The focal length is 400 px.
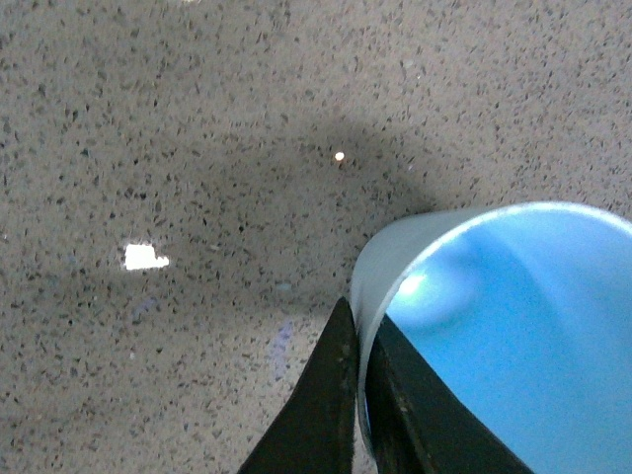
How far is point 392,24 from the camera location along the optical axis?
153 millimetres

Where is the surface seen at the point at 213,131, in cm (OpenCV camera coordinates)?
(-3.6, -4.0, 14.0)

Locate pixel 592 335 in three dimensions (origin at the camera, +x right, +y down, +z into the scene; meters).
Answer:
(0.079, 0.026, 0.112)

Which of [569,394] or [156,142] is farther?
[156,142]

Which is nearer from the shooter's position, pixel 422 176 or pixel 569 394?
pixel 569 394

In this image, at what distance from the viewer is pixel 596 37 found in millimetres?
181

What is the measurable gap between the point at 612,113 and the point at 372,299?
184 millimetres

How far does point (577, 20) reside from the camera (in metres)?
0.176

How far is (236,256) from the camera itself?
0.149 meters

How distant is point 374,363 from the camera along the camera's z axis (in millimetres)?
79

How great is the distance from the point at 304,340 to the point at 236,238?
51 mm

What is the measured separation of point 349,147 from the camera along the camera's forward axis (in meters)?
0.155

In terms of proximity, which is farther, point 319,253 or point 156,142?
point 319,253

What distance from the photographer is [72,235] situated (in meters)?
0.133

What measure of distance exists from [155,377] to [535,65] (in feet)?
0.677

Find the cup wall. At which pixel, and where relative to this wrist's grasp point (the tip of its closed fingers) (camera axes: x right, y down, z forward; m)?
(474,327), offset (0.052, 0.015, 0.053)

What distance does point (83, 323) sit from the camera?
0.138 metres

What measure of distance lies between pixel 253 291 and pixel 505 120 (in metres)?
0.132
